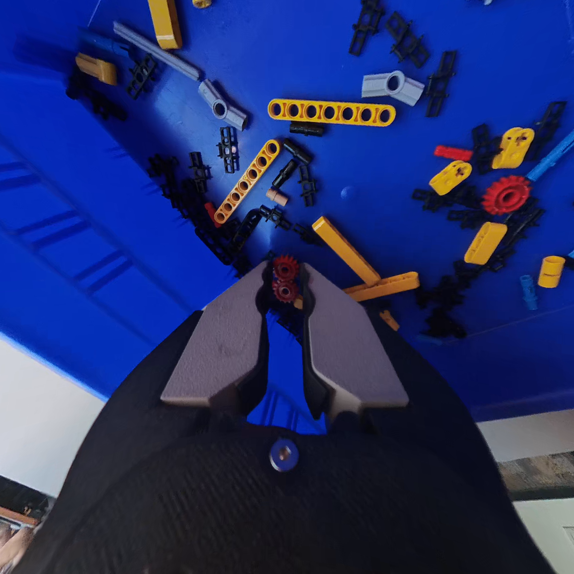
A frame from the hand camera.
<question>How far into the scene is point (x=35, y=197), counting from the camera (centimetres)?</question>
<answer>9.8 cm.</answer>
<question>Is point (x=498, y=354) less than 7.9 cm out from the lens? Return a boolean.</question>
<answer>False</answer>
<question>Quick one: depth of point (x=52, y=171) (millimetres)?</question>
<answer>106 mm.</answer>
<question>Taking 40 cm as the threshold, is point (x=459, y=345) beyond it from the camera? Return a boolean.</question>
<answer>False</answer>
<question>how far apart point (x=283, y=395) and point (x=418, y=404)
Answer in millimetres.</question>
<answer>113 mm.</answer>
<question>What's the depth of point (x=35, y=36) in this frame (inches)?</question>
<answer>3.9 in.</answer>
